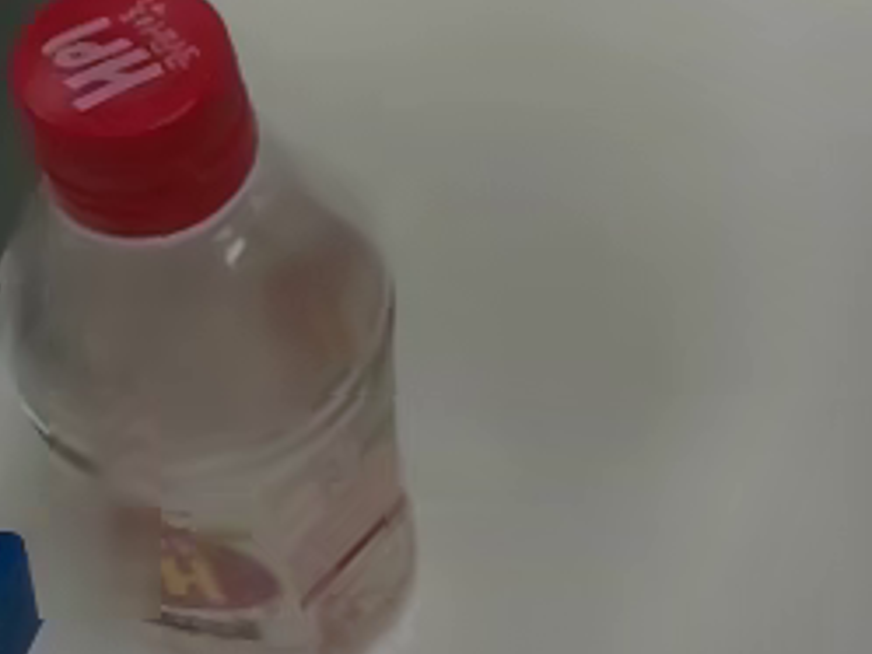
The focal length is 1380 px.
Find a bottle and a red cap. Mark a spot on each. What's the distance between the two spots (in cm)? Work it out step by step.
Bottle: pixel (169, 299), depth ≈ 20.6 cm
Red cap: pixel (124, 106), depth ≈ 18.2 cm
Difference across the image ≈ 2.8 cm
Depth difference = 20.6 - 18.2 = 2.4 cm
Total distance = sqrt(difference across the image^2 + depth difference^2) = sqrt(2.8^2 + 2.4^2) = 3.7 cm
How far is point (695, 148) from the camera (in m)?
0.450
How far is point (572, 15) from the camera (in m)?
0.481
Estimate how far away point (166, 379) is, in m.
0.213
